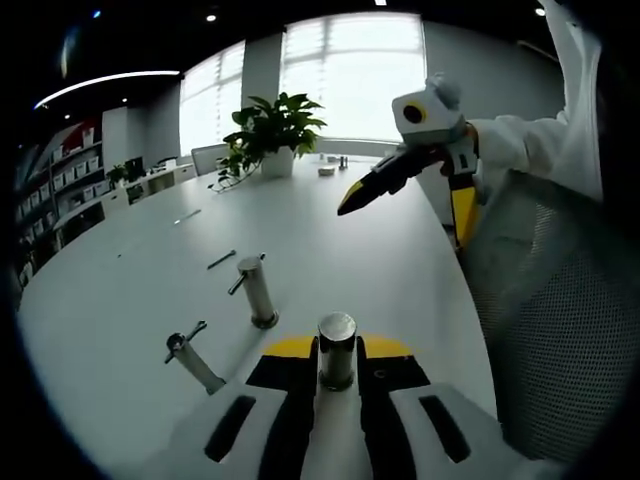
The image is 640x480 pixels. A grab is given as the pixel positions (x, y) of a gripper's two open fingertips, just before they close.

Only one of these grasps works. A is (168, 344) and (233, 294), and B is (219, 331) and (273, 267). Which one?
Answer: B

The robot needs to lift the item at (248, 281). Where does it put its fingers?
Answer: [[221, 322], [281, 274]]

